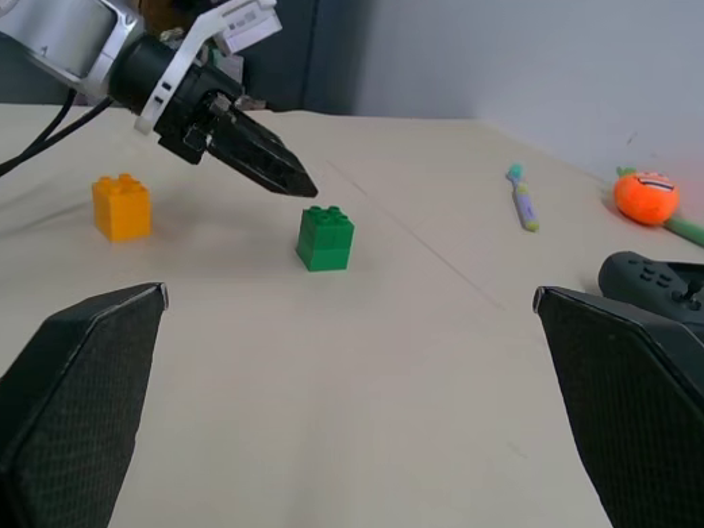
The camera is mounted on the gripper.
How do the spot at (506, 209) and the spot at (620, 394) compare, which is closer to the camera?

The spot at (620, 394).

Estimate the distance from the camera to the spot at (138, 389).

About 8.4cm.

hey which is further back, the spot at (414, 280) or the spot at (199, 127)

The spot at (414, 280).

